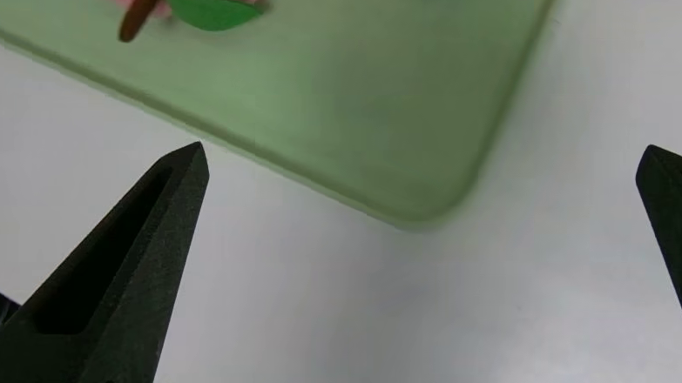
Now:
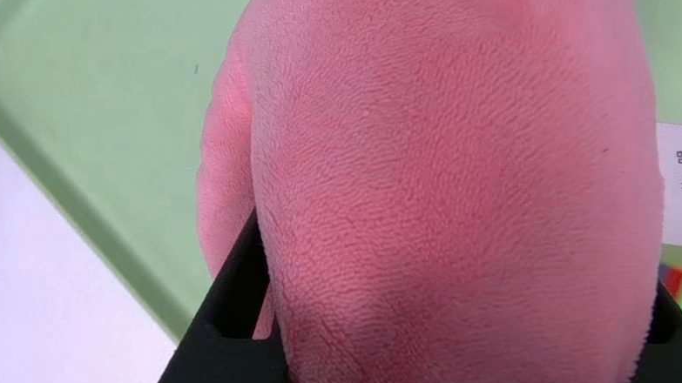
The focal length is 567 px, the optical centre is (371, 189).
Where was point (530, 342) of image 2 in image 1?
out of view
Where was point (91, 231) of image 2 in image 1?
[34, 58]
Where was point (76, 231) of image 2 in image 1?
[24, 63]
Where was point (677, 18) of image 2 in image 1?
out of view
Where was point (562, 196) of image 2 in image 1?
out of view
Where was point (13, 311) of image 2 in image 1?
[1, 146]
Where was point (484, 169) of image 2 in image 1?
out of view
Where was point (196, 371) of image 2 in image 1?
on the gripper
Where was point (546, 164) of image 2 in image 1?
out of view
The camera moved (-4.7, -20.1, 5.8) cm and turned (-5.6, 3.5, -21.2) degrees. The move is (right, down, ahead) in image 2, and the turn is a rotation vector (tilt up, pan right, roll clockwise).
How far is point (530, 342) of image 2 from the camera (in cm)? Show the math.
Match in image 1: out of view, so can't triangulate
Estimated depth ≈ 7.5 cm
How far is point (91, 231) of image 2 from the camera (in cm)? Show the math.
Match in image 1: (34, 58)
Lens distortion: small
Without the rotation = (34, 58) rotated by (5.6, -3.5, 21.2) degrees = (59, -137)
Disparity in y = -137 - 231 = -368 px
Pixels from centre = -137 - 189 = -326 px
Depth = (focal length · move down - pixels from centre · move ahead) / disparity = (567 · (-20.1) - (-326) · 5.8) / (-368) = (-11396.7 - (-1890.8)) / (-368) = -9505.9 / (-368) = 25.8 cm
